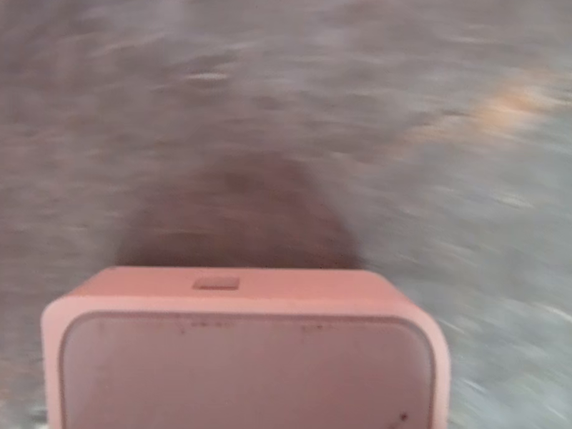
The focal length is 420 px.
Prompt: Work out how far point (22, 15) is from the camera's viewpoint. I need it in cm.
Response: I'd say 9 cm.

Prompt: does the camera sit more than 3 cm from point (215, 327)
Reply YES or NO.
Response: YES

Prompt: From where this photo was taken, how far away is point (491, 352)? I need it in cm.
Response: The depth is 11 cm.

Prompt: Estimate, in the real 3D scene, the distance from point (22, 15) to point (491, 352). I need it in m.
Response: roughly 0.14 m

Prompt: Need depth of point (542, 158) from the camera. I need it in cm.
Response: Approximately 11 cm.

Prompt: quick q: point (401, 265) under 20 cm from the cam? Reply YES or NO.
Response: YES

